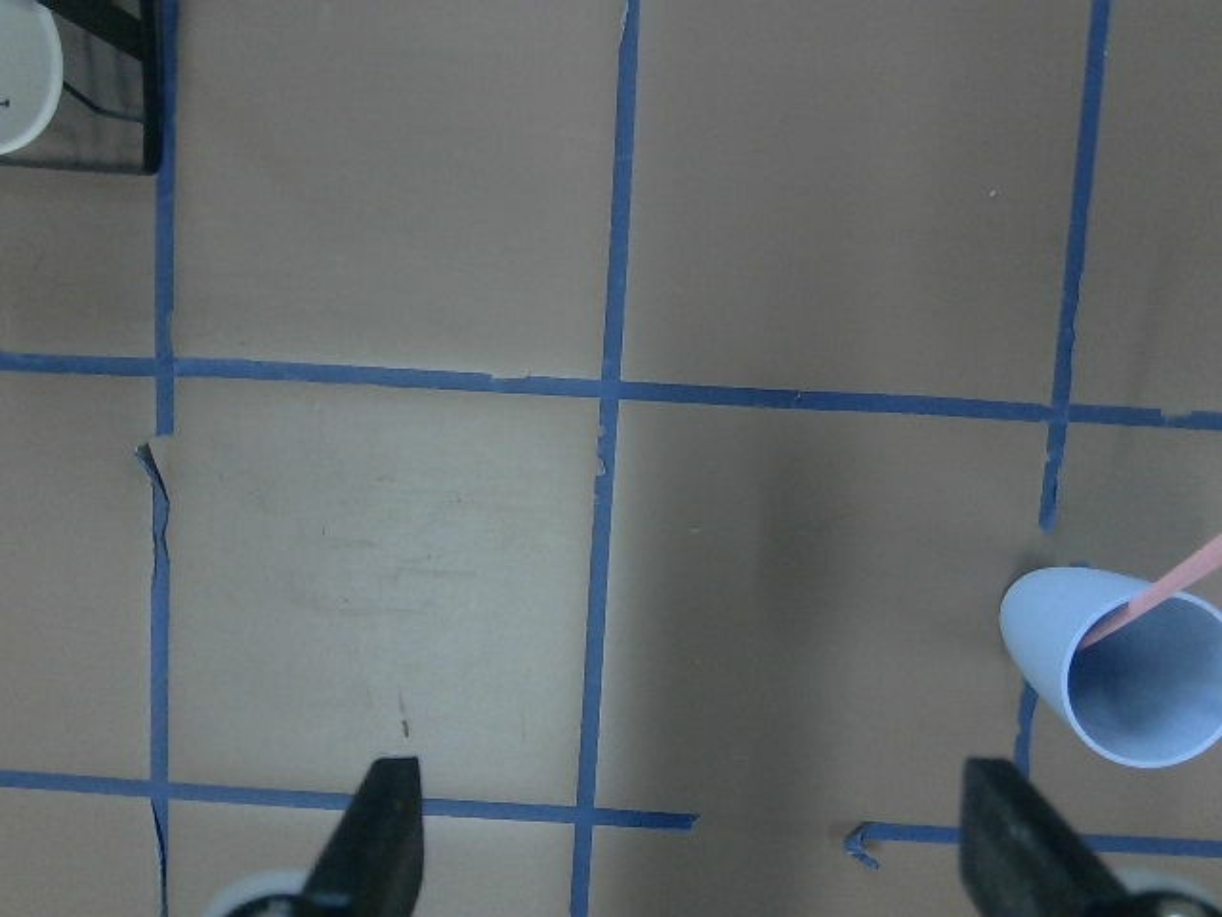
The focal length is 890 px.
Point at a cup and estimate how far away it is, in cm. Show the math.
Pixel: (1138, 692)
Opposite edges: (1111, 574), (1111, 759)
Size in pixels = 759 - 574 = 185 px
Real size ≈ 8.2 cm
Distance = focal length · real size / size in pixels = 890 · 8.2 / 185 = 39.4 cm
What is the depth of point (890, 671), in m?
0.49
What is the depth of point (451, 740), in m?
0.49
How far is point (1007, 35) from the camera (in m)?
0.46
